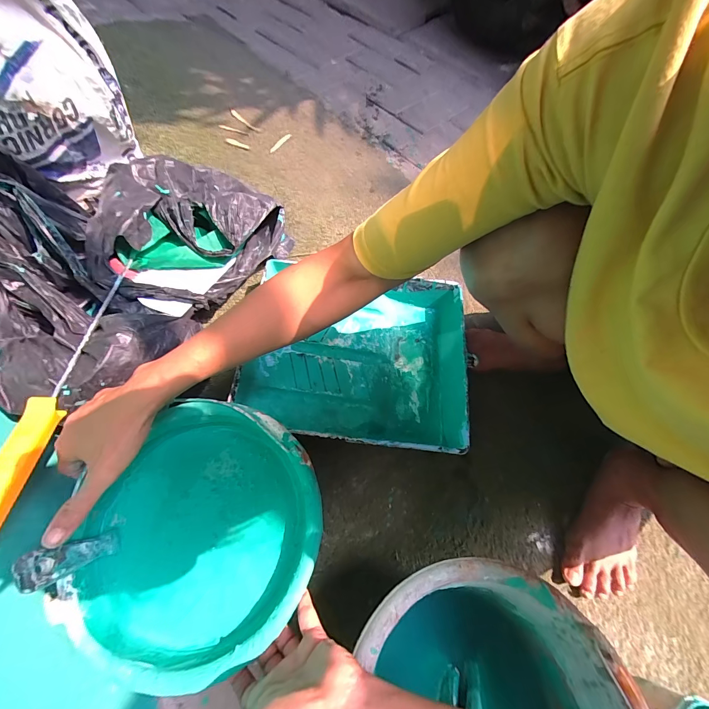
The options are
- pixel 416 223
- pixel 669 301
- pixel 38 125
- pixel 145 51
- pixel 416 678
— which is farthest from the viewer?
pixel 145 51

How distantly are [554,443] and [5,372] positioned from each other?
774 mm

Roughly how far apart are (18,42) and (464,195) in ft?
1.95

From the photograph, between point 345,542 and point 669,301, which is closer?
point 669,301

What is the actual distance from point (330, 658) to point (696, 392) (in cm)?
29.1

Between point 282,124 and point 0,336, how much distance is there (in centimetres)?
76.1

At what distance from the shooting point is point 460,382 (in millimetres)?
500

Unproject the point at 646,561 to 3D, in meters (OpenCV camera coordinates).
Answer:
(0.425, 0.301, 0.472)

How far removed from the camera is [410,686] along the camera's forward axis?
12.79 inches

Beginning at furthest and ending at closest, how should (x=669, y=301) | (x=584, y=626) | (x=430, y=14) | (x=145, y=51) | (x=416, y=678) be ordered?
(x=430, y=14)
(x=145, y=51)
(x=416, y=678)
(x=584, y=626)
(x=669, y=301)

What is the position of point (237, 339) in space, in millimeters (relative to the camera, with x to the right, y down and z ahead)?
(-108, -14, 300)

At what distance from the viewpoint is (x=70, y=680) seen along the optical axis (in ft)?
0.92

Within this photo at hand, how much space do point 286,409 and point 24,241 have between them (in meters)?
0.46

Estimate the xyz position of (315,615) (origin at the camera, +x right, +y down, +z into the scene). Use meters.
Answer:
(-0.035, 0.236, 0.293)

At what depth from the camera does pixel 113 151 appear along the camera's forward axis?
0.58 meters

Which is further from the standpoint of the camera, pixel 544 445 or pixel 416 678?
pixel 544 445

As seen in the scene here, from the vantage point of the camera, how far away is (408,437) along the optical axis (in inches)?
19.52

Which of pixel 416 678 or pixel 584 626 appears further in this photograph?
pixel 416 678

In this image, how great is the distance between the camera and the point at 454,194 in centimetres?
22.3

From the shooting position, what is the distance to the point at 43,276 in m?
0.48

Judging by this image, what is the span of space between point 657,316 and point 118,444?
0.40m

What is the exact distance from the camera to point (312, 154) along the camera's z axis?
2.600ft

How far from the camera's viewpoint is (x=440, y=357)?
22.37 inches
